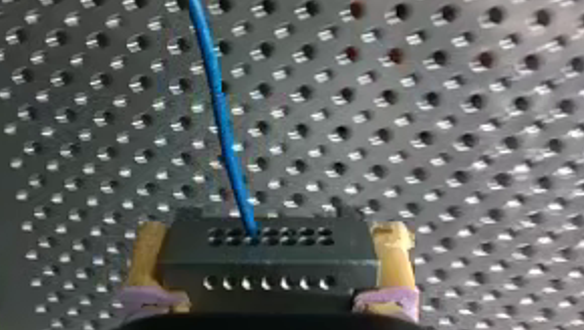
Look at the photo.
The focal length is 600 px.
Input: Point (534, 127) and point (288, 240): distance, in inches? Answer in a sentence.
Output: The segment joining point (534, 127) and point (288, 240) has a length of 9.0 in.
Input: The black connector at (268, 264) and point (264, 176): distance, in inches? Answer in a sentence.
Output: The segment joining the black connector at (268, 264) and point (264, 176) has a length of 8.6 in.
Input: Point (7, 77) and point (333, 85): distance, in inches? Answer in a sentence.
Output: The segment joining point (7, 77) and point (333, 85) has a length of 6.6 in.
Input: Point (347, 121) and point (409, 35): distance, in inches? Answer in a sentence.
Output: The segment joining point (347, 121) and point (409, 35) has a length of 2.1 in.
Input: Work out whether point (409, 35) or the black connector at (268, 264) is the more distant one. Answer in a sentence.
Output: Between point (409, 35) and the black connector at (268, 264), the greater distance from the camera belongs to point (409, 35).
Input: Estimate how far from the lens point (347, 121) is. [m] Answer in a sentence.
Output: Point (347, 121) appears at a camera distance of 0.307 m.
